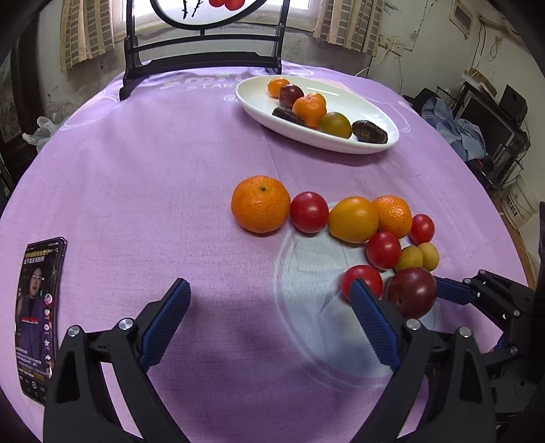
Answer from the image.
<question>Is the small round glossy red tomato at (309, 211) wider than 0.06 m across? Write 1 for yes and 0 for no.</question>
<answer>0</answer>
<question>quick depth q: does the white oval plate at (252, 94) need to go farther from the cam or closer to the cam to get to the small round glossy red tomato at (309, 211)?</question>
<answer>closer</answer>
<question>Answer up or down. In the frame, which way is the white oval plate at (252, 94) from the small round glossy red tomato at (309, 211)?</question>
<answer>up</answer>
